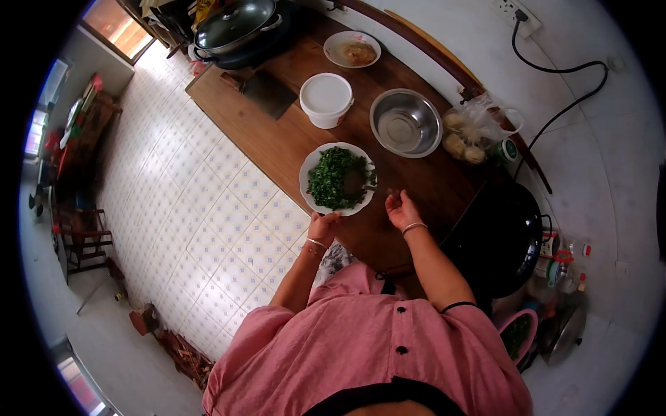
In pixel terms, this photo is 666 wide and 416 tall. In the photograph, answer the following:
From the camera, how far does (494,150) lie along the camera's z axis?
520mm

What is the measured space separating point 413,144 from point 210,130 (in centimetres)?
149.5

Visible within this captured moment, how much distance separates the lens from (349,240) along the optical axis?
1.962 feet

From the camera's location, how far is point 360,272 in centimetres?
50.5

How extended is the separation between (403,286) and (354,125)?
0.498m

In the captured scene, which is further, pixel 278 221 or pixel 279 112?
pixel 278 221

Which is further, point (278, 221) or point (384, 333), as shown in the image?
point (278, 221)

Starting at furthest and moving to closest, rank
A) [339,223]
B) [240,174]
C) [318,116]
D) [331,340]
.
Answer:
[240,174], [339,223], [318,116], [331,340]

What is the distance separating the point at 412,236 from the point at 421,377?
34.1 cm

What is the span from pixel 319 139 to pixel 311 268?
0.360m

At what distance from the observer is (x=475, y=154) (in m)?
0.560

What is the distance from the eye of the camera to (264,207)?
133.7cm

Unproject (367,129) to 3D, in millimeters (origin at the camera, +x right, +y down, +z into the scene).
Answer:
(58, -250, 604)

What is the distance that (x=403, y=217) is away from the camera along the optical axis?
52.3 cm

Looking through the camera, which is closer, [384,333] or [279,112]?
[384,333]

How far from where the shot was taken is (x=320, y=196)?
21.21 inches

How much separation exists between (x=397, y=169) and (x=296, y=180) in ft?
0.965

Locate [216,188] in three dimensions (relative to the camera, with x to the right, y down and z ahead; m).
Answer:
(-0.951, -0.175, 1.331)

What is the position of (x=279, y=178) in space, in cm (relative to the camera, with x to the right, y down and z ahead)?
(-19.7, -10.0, 59.5)

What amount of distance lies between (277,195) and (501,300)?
1.373 meters

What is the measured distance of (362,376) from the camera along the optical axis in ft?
0.547

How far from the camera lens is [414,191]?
605mm

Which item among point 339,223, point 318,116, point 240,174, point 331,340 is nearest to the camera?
point 331,340
